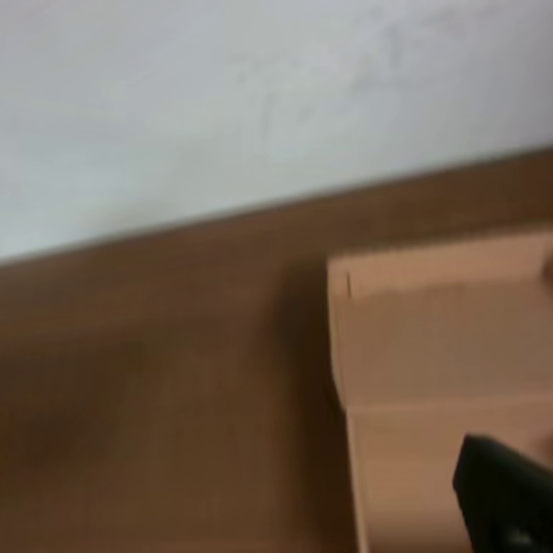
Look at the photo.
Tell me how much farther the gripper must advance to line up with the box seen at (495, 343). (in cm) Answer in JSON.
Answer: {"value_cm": 25.4}
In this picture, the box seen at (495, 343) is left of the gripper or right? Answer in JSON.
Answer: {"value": "right"}
